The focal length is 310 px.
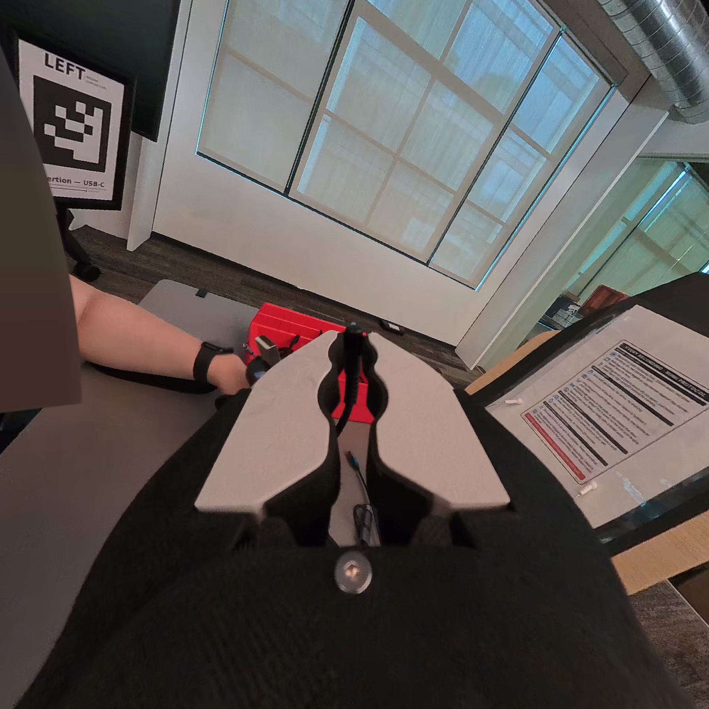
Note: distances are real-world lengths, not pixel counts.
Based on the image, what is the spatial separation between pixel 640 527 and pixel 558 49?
3721mm

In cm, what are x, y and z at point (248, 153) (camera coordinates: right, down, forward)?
(-84.5, -160.1, 250.2)

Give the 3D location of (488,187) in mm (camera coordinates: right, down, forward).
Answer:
(1310, -1626, 3032)

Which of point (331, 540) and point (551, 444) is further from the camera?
point (551, 444)

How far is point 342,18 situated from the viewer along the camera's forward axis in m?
2.20

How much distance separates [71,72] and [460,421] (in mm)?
966

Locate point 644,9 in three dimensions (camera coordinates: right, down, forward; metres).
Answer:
(1.744, -2.075, 1.858)

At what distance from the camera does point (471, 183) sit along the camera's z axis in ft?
9.78

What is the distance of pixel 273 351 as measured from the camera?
0.40 m

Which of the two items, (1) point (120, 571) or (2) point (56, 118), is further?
(2) point (56, 118)

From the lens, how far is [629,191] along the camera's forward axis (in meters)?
2.87

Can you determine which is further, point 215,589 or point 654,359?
point 654,359

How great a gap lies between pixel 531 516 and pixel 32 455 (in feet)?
1.56

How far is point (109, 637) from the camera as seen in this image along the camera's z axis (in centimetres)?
4.7

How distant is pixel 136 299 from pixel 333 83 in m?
2.13

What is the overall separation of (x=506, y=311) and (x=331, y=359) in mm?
3686

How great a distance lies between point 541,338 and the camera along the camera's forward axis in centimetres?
54.8

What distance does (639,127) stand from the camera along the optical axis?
263.9cm

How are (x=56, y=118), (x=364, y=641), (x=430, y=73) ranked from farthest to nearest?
(x=430, y=73) → (x=56, y=118) → (x=364, y=641)

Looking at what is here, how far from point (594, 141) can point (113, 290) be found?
411.1 centimetres

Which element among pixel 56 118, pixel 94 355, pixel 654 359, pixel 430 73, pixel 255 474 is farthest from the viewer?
pixel 430 73

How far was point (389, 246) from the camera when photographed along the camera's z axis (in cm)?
314.0

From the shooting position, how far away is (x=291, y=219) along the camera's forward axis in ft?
9.07
